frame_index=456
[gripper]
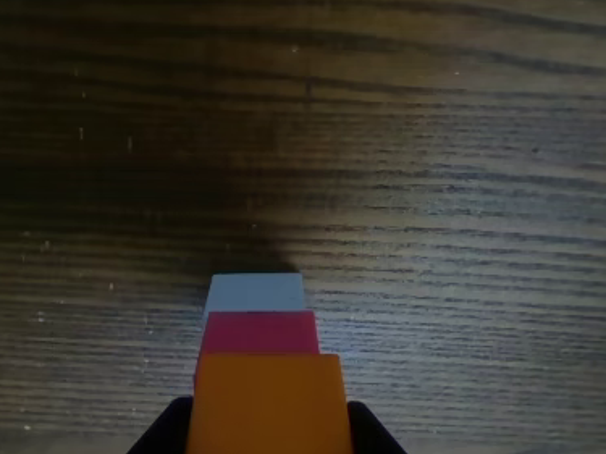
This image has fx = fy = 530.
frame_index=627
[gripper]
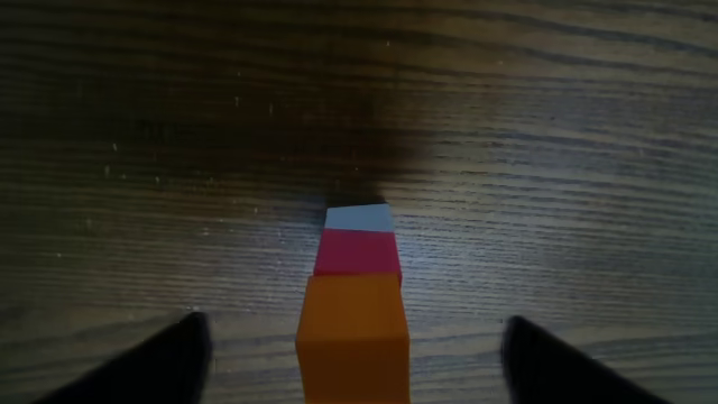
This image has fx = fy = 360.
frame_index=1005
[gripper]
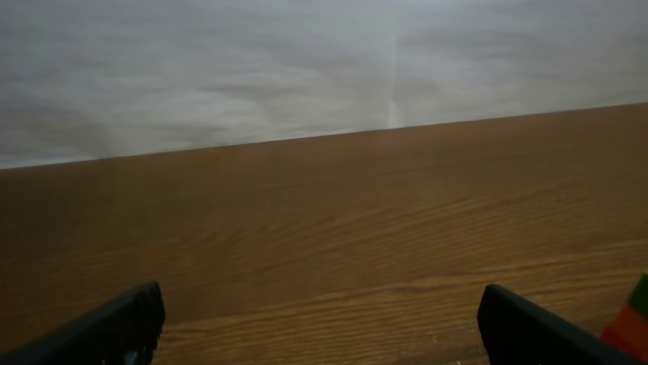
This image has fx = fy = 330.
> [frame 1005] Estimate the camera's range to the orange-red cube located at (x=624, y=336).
22.1 cm
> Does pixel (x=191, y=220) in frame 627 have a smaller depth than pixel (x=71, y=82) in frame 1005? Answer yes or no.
yes
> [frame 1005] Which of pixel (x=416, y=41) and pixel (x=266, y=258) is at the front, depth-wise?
pixel (x=266, y=258)
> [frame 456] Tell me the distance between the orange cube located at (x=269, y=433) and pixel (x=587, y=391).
13.2 cm
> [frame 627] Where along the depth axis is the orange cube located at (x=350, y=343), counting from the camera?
8.0 cm
